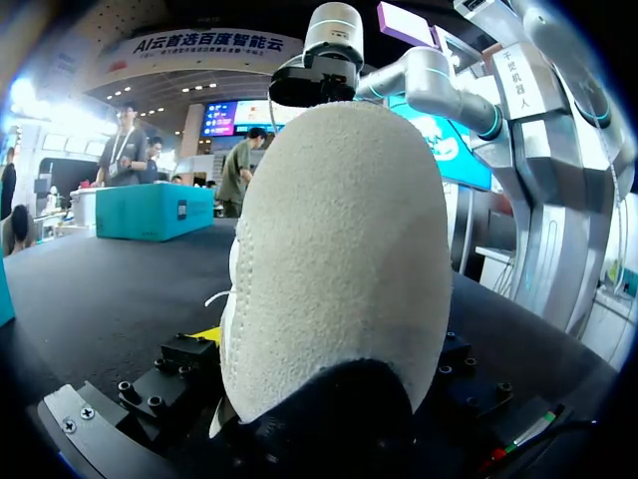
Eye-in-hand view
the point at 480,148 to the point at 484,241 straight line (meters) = 1.539
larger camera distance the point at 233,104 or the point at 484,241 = point at 233,104
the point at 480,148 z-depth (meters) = 0.458
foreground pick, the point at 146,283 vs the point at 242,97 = point at 146,283
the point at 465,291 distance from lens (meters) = 0.262
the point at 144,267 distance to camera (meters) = 0.240
